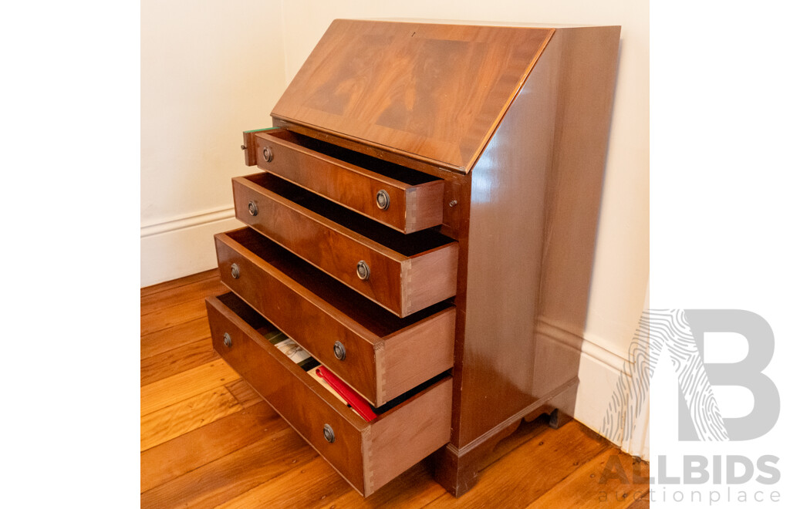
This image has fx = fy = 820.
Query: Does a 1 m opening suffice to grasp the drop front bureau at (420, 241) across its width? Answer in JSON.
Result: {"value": true}
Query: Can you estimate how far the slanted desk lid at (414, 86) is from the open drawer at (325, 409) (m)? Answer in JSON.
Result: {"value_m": 0.74}
